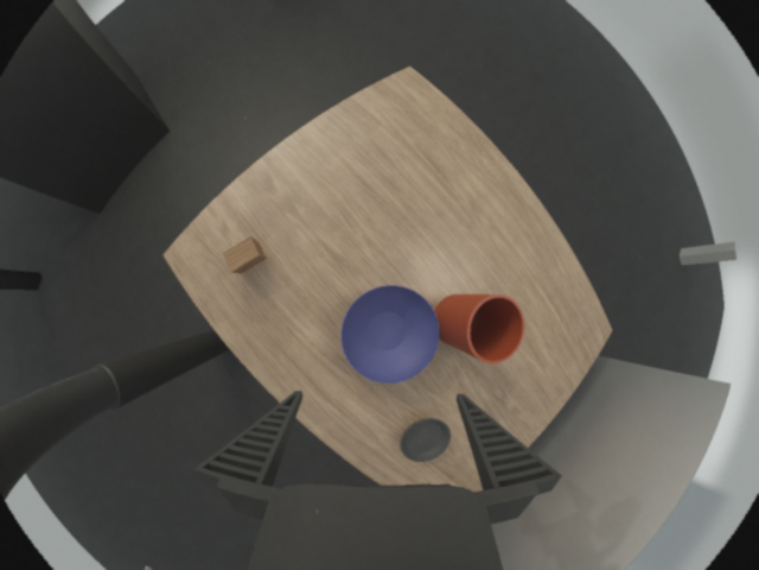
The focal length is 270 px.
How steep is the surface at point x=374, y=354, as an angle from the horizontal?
30 degrees.
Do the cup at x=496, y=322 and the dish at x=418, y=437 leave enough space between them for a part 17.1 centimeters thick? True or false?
False.
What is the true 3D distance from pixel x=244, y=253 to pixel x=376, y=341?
21.2 centimeters.
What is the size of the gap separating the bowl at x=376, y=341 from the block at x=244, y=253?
13.3 centimeters.
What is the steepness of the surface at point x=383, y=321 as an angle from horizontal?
0 degrees.
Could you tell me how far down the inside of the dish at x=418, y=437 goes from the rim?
1.2 centimeters.
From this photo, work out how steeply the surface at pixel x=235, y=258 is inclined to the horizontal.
0 degrees.
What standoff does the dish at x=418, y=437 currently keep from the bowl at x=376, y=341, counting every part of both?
8.3 centimeters.
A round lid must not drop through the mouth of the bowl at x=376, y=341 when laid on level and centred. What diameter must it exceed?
12.5 centimeters.
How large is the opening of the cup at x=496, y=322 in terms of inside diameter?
7.1 centimeters.
